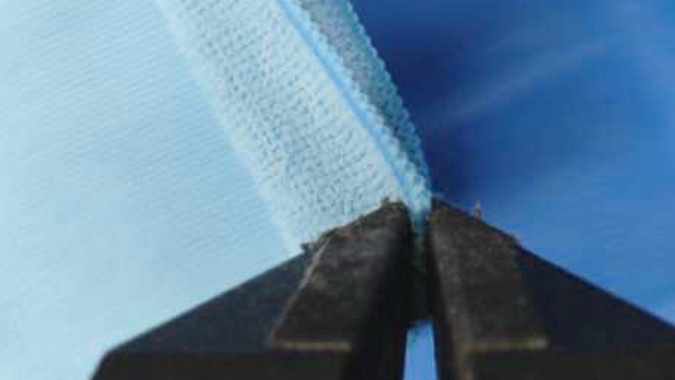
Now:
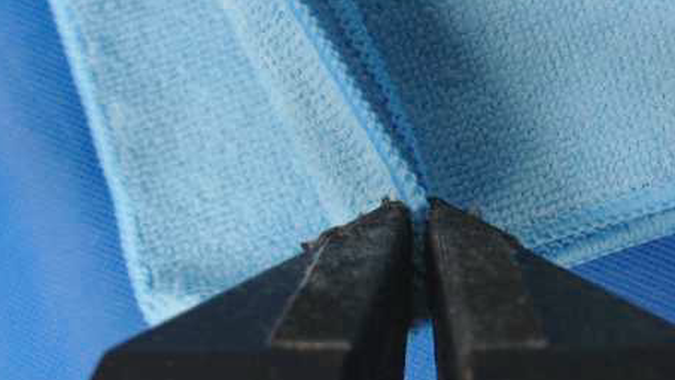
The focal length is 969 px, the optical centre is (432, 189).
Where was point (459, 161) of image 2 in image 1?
out of view
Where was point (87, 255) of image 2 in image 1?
out of view
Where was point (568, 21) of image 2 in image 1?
out of view
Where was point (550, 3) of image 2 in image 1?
out of view
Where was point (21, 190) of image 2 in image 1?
out of view
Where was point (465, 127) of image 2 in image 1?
out of view
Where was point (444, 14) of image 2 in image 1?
out of view
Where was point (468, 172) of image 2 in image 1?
out of view
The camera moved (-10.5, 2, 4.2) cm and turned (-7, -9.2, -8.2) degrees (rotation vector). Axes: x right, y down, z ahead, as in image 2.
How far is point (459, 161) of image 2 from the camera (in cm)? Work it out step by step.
Match in image 1: out of view, so can't triangulate
Depth by eye ~ 18.2 cm
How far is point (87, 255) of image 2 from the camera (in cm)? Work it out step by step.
Match in image 1: out of view, so can't triangulate
Depth by eye ~ 21.8 cm
